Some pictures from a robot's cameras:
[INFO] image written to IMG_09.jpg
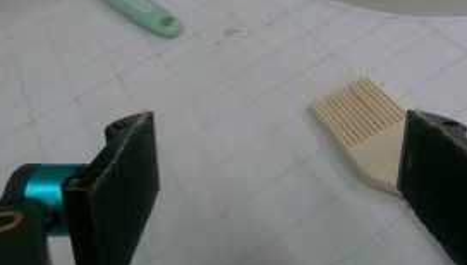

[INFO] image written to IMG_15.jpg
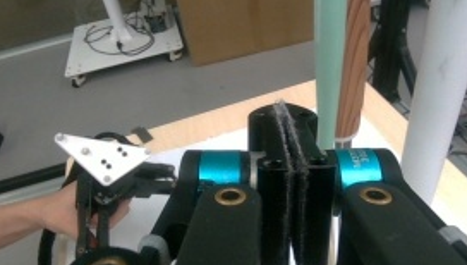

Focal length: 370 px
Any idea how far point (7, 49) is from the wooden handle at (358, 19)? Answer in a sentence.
That's roughly 112in.
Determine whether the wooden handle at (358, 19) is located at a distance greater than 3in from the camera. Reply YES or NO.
YES
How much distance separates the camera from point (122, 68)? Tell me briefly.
85in, roughly.
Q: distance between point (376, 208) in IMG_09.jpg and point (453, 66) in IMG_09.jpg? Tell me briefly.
About 3in, straight-line.
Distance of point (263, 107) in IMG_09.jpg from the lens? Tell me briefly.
Somewhere near 7in.
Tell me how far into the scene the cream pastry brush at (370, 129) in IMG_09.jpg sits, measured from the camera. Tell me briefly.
Around 6in.
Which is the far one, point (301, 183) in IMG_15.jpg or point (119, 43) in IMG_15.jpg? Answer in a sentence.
My answer is point (119, 43) in IMG_15.jpg.
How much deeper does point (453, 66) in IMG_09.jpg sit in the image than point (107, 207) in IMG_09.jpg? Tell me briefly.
4in farther.
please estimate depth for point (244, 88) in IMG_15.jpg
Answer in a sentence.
It's roughly 72in from the lens.
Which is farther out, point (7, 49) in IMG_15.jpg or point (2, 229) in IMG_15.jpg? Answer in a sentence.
Point (7, 49) in IMG_15.jpg lies farther out.
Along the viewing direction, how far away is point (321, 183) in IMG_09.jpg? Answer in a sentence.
I'd say 6in.
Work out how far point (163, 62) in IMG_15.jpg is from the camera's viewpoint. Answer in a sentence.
It's 84in away.
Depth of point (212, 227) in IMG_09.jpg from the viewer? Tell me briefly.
6in, roughly.
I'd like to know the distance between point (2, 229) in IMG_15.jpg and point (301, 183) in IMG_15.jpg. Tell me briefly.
Approximately 19in.
